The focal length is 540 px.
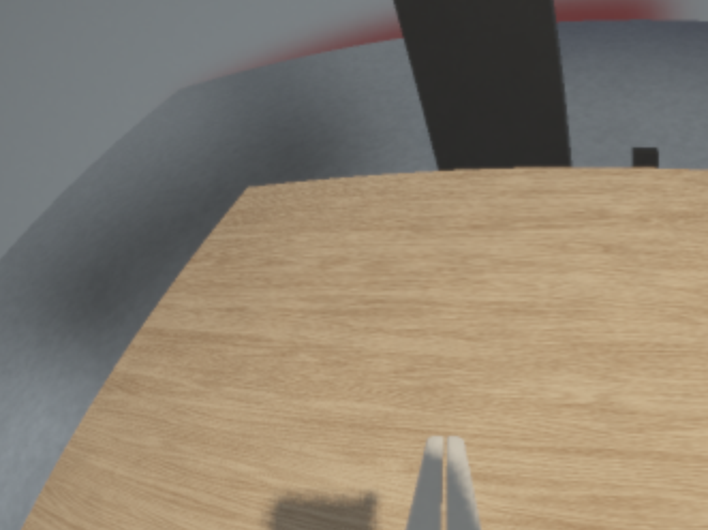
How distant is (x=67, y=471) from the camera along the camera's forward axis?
546 mm

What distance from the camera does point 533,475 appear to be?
0.373 meters

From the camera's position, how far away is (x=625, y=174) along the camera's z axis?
622mm

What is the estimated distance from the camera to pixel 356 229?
2.310 feet

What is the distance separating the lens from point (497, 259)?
0.574 metres

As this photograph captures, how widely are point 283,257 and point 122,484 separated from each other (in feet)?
1.136

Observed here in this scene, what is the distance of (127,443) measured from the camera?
1.795ft

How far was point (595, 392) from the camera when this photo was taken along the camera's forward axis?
409 millimetres

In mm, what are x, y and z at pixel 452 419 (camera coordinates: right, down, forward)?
(82, 131, 439)

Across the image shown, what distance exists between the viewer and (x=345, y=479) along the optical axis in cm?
42.8

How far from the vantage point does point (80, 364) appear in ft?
7.784

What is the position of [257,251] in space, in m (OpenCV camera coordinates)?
(-0.133, -0.020, 0.745)

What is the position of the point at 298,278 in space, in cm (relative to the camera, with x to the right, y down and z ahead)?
(-6.8, 1.6, 66.3)
